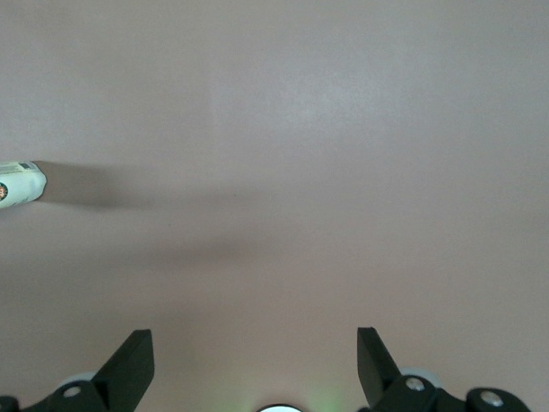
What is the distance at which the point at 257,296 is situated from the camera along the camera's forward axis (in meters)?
0.68

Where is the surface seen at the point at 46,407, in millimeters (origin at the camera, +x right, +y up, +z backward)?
(-66, -58, -100)

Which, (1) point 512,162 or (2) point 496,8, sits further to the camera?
(1) point 512,162

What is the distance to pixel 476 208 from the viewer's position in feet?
2.12

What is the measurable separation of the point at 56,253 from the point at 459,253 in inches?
30.40

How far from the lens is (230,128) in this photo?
0.61 meters

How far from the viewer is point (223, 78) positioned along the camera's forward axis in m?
0.60

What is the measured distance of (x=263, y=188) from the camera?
637mm

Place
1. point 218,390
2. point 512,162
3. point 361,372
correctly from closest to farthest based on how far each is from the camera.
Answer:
1. point 361,372
2. point 512,162
3. point 218,390

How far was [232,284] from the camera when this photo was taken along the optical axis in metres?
0.67

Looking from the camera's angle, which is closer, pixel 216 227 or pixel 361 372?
pixel 361 372

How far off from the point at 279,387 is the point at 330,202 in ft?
1.33

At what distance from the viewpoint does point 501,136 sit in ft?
2.04

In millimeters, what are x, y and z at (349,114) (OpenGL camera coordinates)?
(133, 162, -612)

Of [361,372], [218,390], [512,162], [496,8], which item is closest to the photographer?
[361,372]

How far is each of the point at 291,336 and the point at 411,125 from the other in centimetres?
46.5

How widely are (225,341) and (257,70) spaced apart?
521 mm

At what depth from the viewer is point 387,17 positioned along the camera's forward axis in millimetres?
581

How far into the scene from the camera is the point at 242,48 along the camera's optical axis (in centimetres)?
58.9

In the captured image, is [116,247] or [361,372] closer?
[361,372]

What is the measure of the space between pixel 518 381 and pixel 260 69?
82.5 centimetres

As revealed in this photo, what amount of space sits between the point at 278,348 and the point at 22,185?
21.36 inches

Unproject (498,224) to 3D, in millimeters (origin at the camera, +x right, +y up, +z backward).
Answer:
(429, -36, -654)
